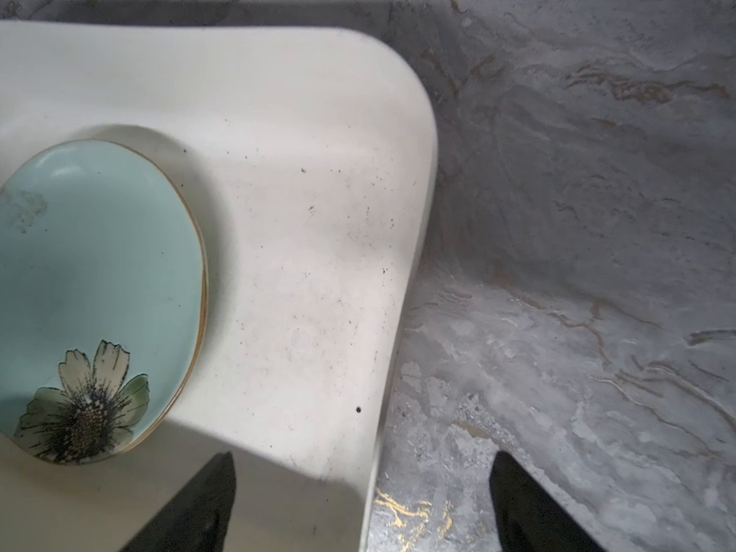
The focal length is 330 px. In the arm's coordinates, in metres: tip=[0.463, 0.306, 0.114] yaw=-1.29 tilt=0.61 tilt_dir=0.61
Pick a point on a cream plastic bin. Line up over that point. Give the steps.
Cream plastic bin: pixel (314, 254)
Where the gripper would land: (396, 395)
Error right in the image: about -0.050 m
Error up in the image: about 0.080 m
Image right, in the arm's axes = (cos(yaw), sin(yaw)) = (cos(-1.29), sin(-1.29)) = (0.277, -0.961)
Image up, in the arm's axes = (-sin(yaw), cos(yaw)) = (0.961, 0.277)
Move = error right * image right + error up * image up = -0.050 * (0.277, -0.961) + 0.080 * (0.961, 0.277) = (0.063, 0.070) m
Goal = tip + move = (0.463, 0.306) + (0.063, 0.070) = (0.526, 0.376) m
Distance to move = sqrt(0.063^2 + 0.070^2) = 0.094 m
Lined up already (within 0.02 m)? 0.094 >= 0.02, so no
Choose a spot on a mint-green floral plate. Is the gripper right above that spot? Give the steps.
Mint-green floral plate: pixel (82, 285)
Where the gripper would land: (396, 395)
Error right in the image: about -0.212 m
Error up in the image: about 0.064 m
Image right, in the arm's axes = (cos(yaw), sin(yaw)) = (cos(-1.29), sin(-1.29)) = (0.277, -0.961)
Image up, in the arm's axes = (-sin(yaw), cos(yaw)) = (0.961, 0.277)
Move = error right * image right + error up * image up = -0.212 * (0.277, -0.961) + 0.064 * (0.961, 0.277) = (0.003, 0.221) m
Goal = tip + move = (0.463, 0.306) + (0.003, 0.221) = (0.466, 0.527) m
Distance to move = sqrt(0.003^2 + 0.221^2) = 0.221 m
Lined up (within 0.02 m)? 0.221 >= 0.02, so no
